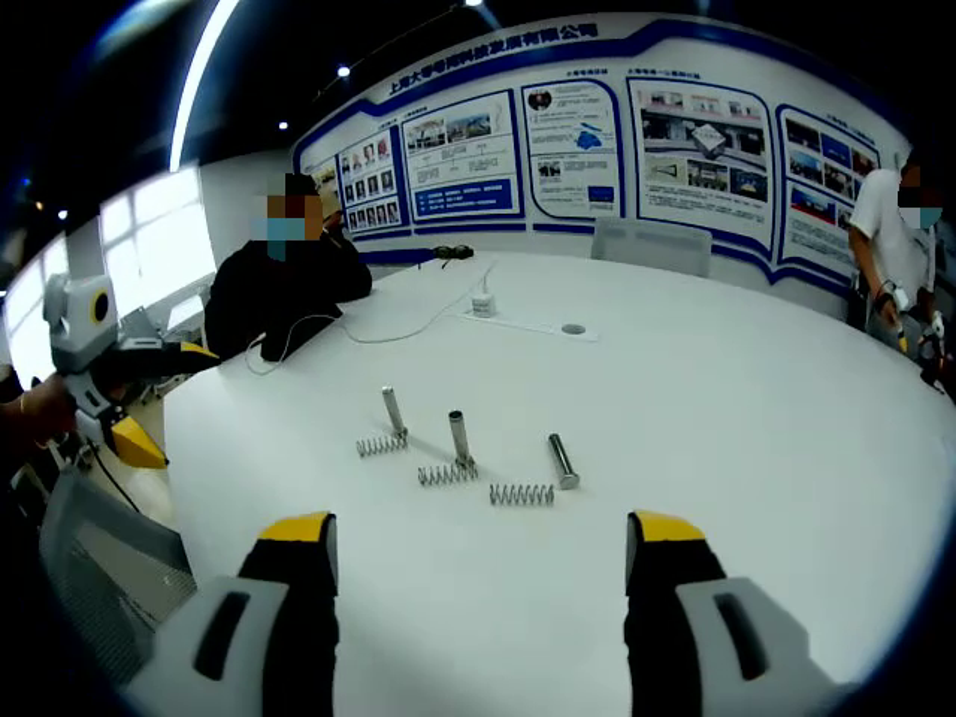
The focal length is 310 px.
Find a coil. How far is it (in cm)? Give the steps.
Location: (439, 474)
Opposite edges: (418, 477), (476, 471)
Apparent size = √((476 − 418)² + (477 − 471)²) = 58 px
Actual size ≈ 5.2 cm
Distance = focal length × actual size / apparent size = 310 × 5.2 / 58 = 27.8 cm
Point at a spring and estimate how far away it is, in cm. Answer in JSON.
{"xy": [502, 493], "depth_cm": 24.7}
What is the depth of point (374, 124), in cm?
238.4
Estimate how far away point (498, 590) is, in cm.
17.2
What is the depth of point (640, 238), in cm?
91.0
